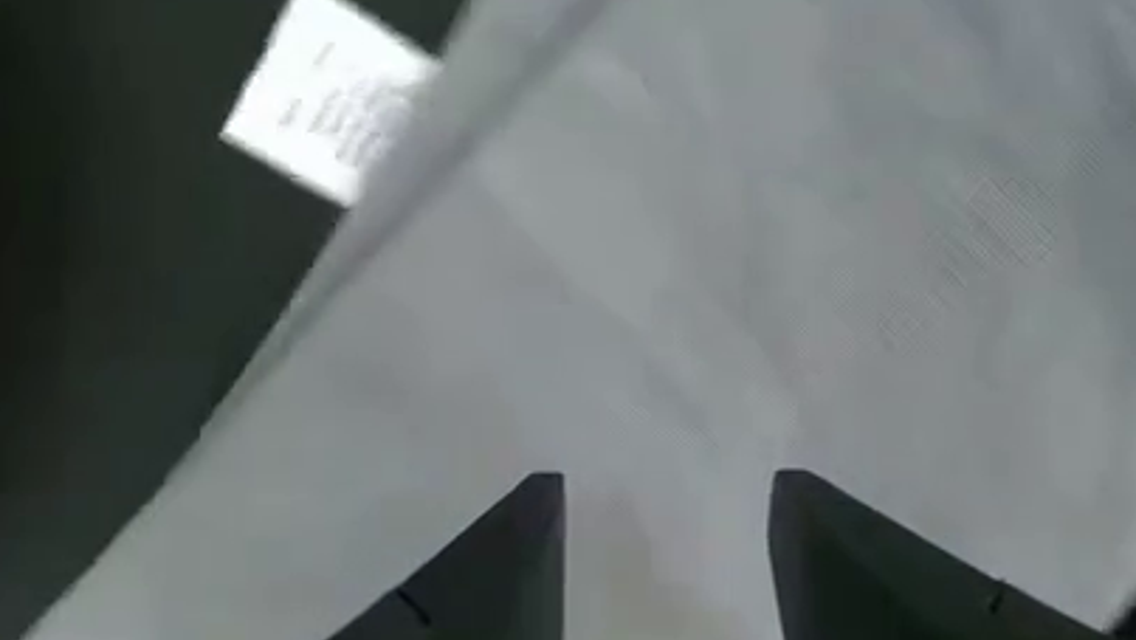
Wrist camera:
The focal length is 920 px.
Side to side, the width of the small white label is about 2.4cm.
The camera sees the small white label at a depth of 14.1cm.
